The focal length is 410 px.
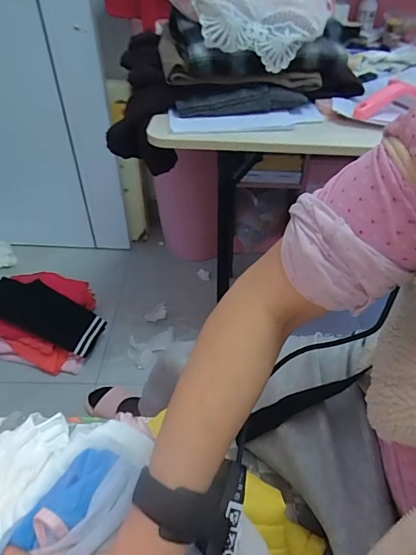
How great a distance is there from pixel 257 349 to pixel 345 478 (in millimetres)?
216

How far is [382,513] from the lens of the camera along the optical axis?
396 mm

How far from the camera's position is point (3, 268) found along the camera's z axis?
1.537 metres

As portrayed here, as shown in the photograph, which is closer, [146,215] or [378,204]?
[378,204]

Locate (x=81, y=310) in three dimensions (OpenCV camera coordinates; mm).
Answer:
(-382, 97, 1275)

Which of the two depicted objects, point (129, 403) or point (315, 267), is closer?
point (315, 267)

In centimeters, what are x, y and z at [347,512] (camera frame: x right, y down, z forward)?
(13.7, 23.0, 41.1)

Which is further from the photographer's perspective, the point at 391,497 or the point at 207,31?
the point at 207,31

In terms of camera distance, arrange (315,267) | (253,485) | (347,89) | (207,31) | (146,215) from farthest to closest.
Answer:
(146,215) > (347,89) > (207,31) > (253,485) > (315,267)

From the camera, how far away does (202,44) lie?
607mm

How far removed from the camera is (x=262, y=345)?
320mm

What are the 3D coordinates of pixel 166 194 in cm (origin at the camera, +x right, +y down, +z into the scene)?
(-12.7, -25.6, 125.9)

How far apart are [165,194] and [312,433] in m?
0.923

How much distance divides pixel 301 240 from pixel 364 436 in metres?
0.282

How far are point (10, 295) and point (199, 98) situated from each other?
855 millimetres

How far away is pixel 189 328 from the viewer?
4.337 ft

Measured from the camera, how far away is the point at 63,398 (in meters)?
1.168

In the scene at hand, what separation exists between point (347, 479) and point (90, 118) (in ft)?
4.338

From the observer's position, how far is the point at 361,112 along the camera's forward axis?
2.186ft

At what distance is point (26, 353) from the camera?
121.4 centimetres

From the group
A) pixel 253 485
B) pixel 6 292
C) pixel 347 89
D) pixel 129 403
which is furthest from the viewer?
pixel 6 292

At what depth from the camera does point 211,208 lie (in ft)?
4.516

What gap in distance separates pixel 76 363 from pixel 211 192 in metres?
0.657
